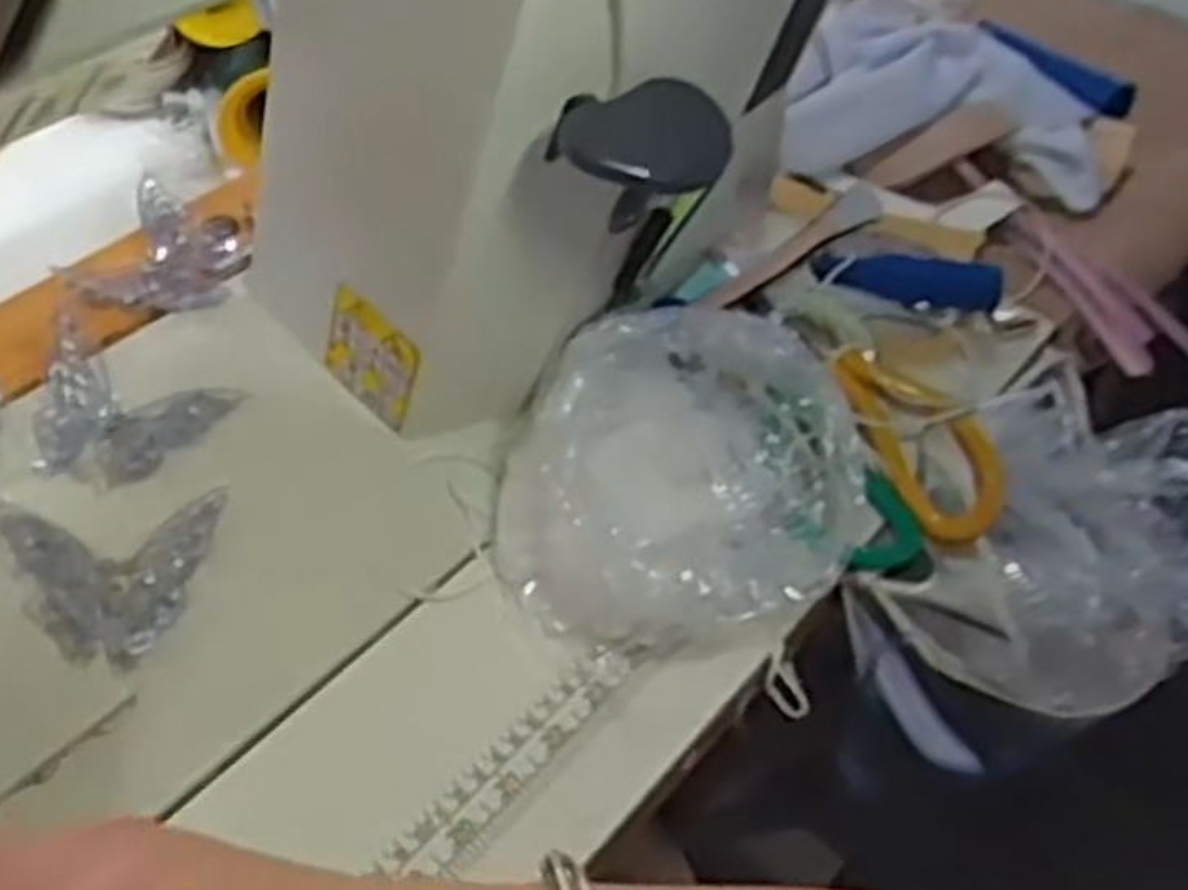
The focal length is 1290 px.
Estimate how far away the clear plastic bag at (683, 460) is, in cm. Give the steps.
Edges: (493, 518), (876, 518)
Real size: about 15.4 cm
Size in pixels = 876 - 493 = 383 px
Depth = focal length * real size / size in pixels = 1290 * 15.4 / 383 = 51.9 cm
